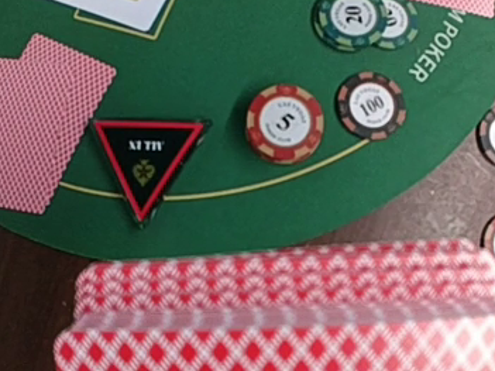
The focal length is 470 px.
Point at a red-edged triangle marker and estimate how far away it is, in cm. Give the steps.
Pixel: (148, 151)
Edge pixels: (152, 122), (152, 215)
Apparent size = 215 - 122 = 93 px
True size ≈ 5.0 cm
Depth = focal length * true size / apparent size = 470 * 5.0 / 93 = 25.3 cm
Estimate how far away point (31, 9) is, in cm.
23.5
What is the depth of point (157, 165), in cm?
24.1
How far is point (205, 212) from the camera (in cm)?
25.5
